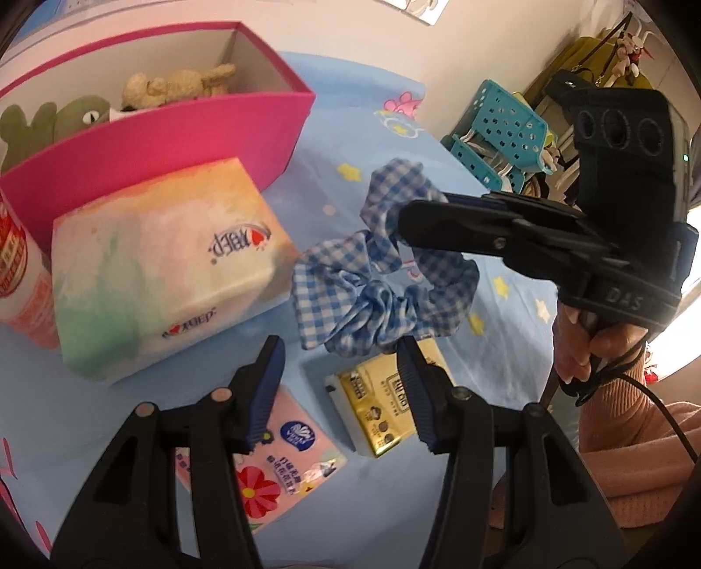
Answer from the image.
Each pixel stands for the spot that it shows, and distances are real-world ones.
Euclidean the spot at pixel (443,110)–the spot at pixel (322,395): 67.0cm
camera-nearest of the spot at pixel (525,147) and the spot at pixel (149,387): The spot at pixel (149,387)
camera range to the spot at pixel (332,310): 10.8cm
